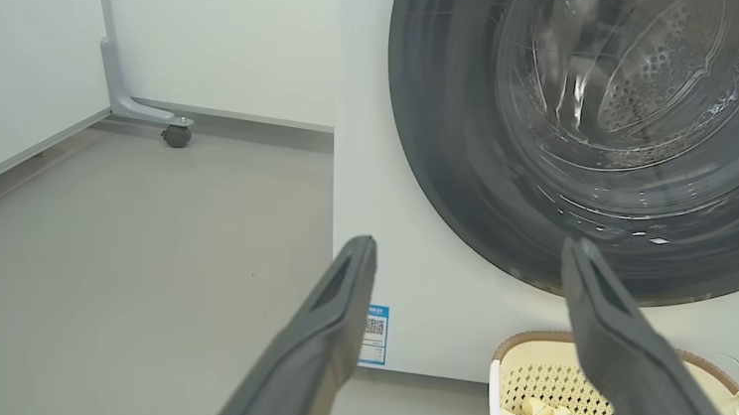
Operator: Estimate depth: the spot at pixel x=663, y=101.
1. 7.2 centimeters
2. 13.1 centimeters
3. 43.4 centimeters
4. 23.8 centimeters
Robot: 3. 43.4 centimeters
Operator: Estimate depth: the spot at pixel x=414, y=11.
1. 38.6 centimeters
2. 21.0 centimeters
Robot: 1. 38.6 centimeters
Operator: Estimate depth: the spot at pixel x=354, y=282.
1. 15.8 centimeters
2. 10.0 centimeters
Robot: 2. 10.0 centimeters
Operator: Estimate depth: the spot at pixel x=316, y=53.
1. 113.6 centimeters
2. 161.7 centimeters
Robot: 1. 113.6 centimeters
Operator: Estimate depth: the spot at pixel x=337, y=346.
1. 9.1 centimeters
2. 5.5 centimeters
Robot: 1. 9.1 centimeters
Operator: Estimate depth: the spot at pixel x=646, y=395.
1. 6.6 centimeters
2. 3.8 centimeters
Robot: 1. 6.6 centimeters
